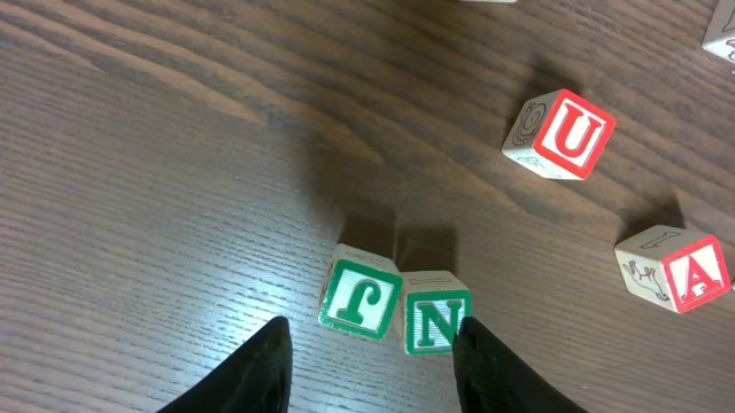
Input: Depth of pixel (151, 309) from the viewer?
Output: 178 mm.
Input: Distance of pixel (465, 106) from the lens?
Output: 185 mm.
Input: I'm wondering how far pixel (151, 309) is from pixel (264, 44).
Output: 137 mm.
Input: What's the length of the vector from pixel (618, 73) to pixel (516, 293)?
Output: 126 mm.
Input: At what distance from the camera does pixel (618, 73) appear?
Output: 191 mm.
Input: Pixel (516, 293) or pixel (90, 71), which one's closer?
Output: Pixel (90, 71).
